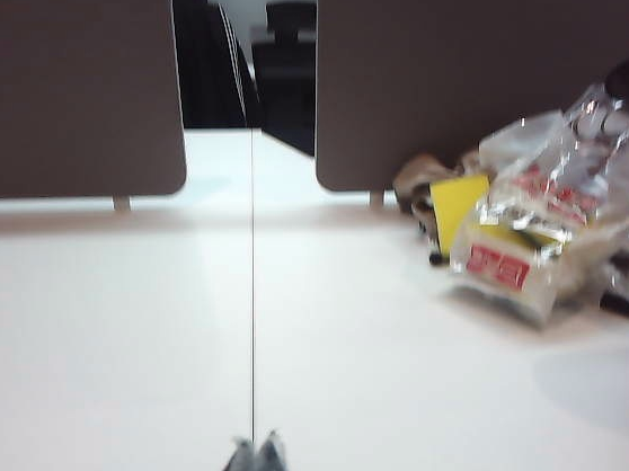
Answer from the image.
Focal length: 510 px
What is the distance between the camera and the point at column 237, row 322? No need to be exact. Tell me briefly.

In camera coordinates, the point at column 237, row 322 has a depth of 48 centimeters.

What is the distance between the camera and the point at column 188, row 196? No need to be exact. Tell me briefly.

In camera coordinates, the point at column 188, row 196 has a depth of 86 centimeters.

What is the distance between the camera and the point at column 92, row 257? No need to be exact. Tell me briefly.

In camera coordinates, the point at column 92, row 257 has a depth of 61 centimeters.

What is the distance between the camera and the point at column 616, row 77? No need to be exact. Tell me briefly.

In camera coordinates, the point at column 616, row 77 has a depth of 51 centimeters.

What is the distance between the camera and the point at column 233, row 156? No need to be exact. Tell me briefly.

In camera coordinates, the point at column 233, row 156 has a depth of 115 centimeters.

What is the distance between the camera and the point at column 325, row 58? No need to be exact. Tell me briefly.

In camera coordinates, the point at column 325, row 58 has a depth of 73 centimeters.

